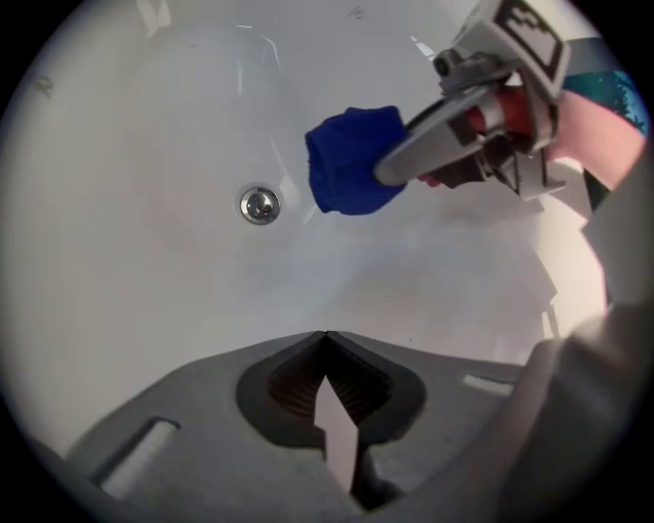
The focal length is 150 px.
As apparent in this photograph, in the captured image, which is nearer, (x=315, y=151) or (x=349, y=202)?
(x=315, y=151)

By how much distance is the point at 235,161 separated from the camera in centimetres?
22.7

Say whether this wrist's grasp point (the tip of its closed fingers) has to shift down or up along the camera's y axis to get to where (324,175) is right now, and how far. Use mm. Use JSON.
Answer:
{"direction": "up", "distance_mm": 122}

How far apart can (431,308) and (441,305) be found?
0.127 feet

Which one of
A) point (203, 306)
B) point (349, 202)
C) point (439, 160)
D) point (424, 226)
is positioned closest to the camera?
point (439, 160)

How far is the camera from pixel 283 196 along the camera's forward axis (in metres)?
0.27

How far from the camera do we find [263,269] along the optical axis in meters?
0.25

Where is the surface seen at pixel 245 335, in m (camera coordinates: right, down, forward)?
(-0.141, 0.132, 0.233)

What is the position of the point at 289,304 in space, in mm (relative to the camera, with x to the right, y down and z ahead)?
(-65, 79, 257)

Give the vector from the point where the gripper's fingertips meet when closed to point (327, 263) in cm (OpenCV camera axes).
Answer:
(-0.7, -4.7, 16.4)

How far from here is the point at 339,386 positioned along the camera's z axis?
8.6cm

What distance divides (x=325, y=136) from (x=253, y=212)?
0.20 meters

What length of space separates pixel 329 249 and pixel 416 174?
195mm

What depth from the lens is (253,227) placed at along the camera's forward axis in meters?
0.25

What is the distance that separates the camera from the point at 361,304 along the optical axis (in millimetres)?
288

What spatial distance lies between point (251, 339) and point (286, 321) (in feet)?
0.23

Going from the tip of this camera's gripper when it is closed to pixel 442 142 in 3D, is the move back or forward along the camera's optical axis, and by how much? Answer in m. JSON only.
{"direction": "back", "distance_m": 0.040}

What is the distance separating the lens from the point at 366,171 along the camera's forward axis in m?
0.11

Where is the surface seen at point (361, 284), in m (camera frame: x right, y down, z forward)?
(0.065, 0.048, 0.287)

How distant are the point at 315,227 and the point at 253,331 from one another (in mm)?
215

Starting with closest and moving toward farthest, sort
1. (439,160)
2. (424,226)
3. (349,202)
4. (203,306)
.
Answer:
1. (439,160)
2. (349,202)
3. (203,306)
4. (424,226)

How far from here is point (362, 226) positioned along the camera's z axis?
0.28 meters

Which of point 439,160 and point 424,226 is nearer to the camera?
point 439,160

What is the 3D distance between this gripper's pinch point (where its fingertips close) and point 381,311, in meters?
0.22

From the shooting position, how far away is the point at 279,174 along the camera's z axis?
25.9 centimetres

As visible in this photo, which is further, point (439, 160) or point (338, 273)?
point (338, 273)

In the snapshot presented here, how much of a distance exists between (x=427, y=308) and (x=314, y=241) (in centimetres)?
31.0
